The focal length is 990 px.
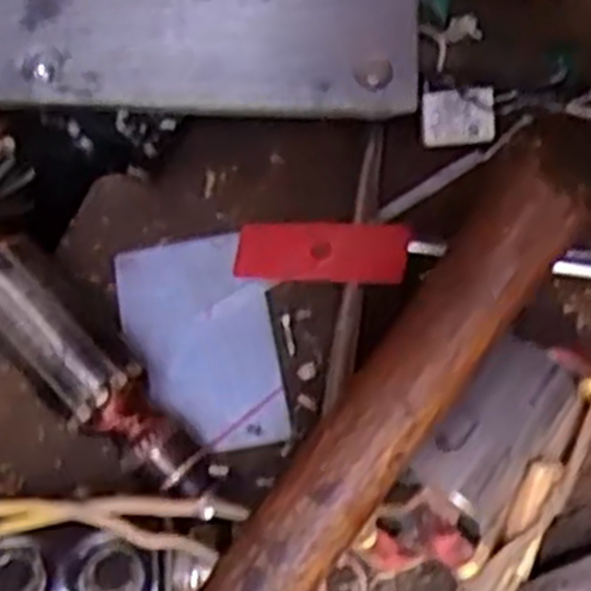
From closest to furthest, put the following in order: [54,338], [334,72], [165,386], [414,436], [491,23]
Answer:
1. [414,436]
2. [54,338]
3. [165,386]
4. [334,72]
5. [491,23]

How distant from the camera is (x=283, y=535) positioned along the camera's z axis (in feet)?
0.800

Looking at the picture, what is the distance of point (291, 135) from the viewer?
37.3 centimetres

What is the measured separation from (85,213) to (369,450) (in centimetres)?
16.9

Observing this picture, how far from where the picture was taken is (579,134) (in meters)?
0.374

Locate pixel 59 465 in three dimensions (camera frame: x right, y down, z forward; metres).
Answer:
(-0.076, 0.054, 0.314)

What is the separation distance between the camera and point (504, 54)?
378 millimetres

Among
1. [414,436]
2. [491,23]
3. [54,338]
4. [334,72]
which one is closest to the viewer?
[414,436]

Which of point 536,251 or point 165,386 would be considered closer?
point 536,251

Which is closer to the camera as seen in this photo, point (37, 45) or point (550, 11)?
point (37, 45)

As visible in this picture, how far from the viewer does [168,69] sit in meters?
0.360

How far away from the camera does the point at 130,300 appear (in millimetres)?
343

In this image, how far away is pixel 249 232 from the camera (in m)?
0.355

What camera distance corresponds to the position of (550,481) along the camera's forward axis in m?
0.260

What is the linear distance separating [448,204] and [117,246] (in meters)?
0.121

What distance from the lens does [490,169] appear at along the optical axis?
1.213 feet

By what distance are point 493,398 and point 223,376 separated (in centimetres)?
9.7

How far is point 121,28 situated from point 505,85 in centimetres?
14.4

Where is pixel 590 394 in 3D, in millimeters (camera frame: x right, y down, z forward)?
(83, 28, 279)

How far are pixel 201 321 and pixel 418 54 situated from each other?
12.8cm

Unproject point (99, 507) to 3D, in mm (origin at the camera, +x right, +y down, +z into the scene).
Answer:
(-46, 50, 231)

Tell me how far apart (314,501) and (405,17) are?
199 millimetres

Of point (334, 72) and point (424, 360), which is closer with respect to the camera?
point (424, 360)
